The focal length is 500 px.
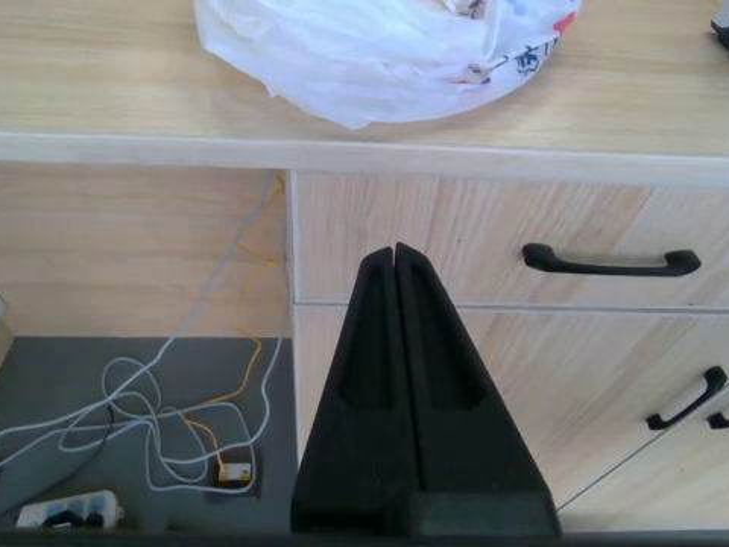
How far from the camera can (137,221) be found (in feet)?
3.076

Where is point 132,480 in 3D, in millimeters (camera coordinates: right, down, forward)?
(-474, 425, 1020)

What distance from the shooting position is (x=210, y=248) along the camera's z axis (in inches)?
39.44

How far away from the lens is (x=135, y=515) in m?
0.983

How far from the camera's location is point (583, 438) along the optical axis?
58.2 cm

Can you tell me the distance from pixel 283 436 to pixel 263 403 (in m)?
0.091

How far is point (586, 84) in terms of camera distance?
332mm

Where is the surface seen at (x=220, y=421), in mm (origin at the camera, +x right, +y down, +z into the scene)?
(-317, 328, 1107)

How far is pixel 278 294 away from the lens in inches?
44.47

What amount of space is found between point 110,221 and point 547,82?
847 millimetres

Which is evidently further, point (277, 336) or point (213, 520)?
point (277, 336)

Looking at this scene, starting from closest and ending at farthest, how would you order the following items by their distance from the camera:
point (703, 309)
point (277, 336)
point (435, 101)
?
1. point (435, 101)
2. point (703, 309)
3. point (277, 336)

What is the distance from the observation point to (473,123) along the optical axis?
0.295 m

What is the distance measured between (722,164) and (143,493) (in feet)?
3.586

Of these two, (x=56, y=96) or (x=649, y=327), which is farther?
(x=649, y=327)

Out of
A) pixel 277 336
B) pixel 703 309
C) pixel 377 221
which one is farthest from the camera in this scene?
pixel 277 336

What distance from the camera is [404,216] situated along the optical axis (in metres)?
0.319

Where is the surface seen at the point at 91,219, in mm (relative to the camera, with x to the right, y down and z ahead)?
(-505, -100, 930)

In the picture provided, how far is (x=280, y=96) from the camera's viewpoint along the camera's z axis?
283mm

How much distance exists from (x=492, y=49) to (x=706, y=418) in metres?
0.505

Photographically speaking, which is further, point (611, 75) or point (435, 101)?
point (611, 75)

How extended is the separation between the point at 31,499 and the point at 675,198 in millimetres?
1192

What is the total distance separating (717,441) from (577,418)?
0.216 meters
